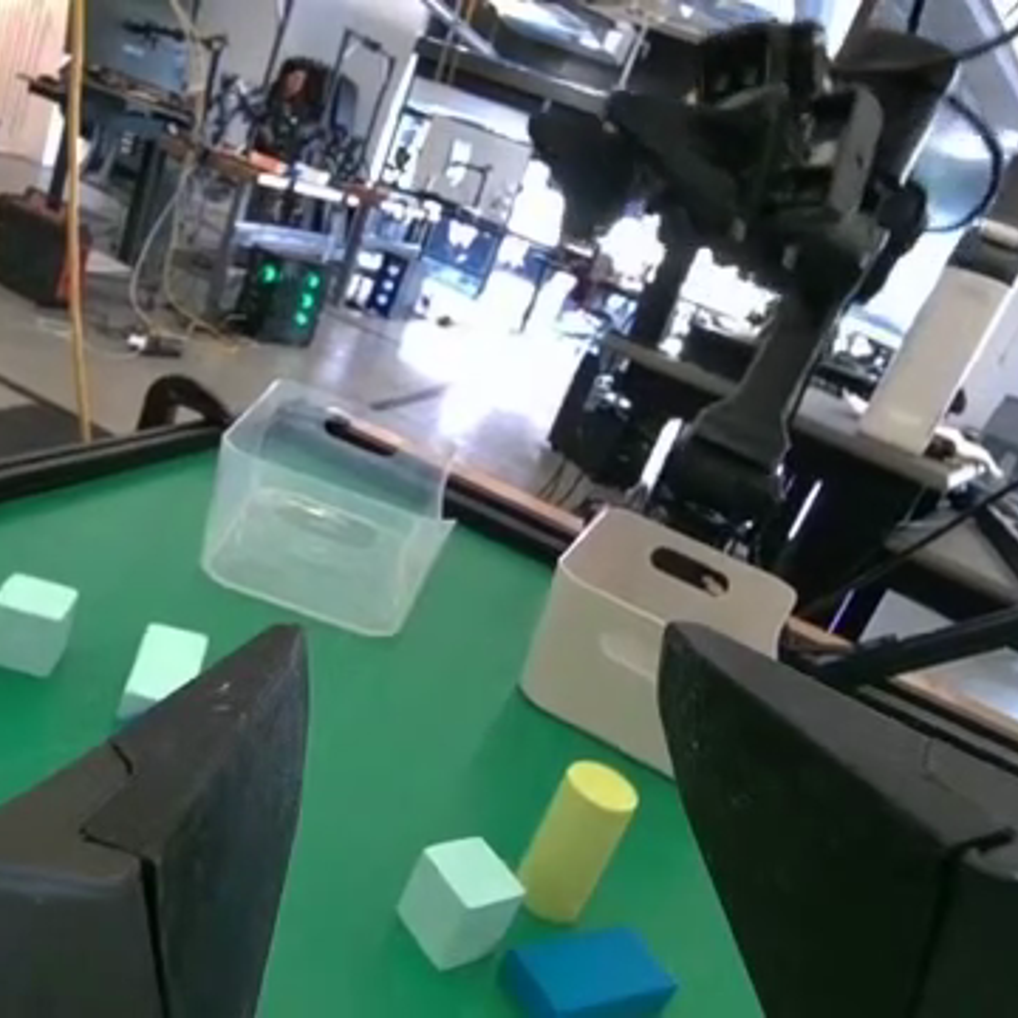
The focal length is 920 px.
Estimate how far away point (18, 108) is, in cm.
454.1
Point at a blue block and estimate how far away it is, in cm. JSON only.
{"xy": [583, 974], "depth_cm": 33.2}
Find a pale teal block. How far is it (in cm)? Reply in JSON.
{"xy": [465, 892], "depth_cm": 32.3}
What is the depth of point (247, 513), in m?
0.52
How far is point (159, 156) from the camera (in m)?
4.39
